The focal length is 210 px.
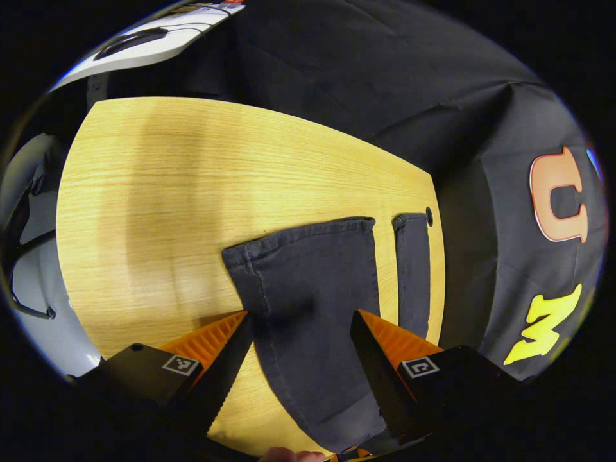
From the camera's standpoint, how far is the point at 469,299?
0.492 m

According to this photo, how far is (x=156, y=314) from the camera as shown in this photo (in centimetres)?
9.9

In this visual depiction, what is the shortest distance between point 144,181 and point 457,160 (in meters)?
0.773

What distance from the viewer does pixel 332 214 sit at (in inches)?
8.75

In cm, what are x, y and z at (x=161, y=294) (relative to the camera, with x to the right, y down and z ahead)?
(-9.8, 4.7, 10.5)

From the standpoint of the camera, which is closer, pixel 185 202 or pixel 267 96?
pixel 185 202

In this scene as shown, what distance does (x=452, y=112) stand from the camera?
0.434 m

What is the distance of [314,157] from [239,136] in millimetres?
89

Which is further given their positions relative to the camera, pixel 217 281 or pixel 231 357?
pixel 217 281

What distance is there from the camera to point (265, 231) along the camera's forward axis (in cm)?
16.6

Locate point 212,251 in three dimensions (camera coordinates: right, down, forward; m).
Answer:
(-0.068, 0.017, 0.135)

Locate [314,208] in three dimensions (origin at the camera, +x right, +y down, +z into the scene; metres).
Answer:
(0.006, -0.026, 0.206)

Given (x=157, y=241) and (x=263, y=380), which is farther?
(x=263, y=380)

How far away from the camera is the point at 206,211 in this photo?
0.445 ft

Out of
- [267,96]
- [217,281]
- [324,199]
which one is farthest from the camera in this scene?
[267,96]

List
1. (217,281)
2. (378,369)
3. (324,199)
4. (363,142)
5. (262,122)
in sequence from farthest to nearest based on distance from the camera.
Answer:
(363,142) → (324,199) → (262,122) → (217,281) → (378,369)

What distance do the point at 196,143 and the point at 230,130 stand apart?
3.6 cm

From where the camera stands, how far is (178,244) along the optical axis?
11.9 centimetres

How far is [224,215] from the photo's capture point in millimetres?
145

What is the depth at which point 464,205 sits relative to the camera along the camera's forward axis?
51.0 centimetres

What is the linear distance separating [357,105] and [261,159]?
562 millimetres

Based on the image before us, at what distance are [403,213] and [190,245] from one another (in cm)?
34.6

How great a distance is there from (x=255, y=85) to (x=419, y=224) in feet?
2.216
